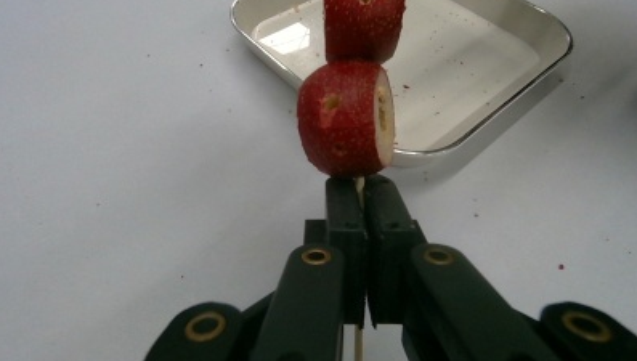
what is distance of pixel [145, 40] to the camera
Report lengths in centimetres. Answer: Approximately 20.6 centimetres
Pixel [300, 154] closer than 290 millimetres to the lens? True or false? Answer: True
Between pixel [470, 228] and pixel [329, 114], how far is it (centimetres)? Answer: Approximately 9.6 centimetres
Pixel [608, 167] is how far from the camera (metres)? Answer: Approximately 0.163 metres
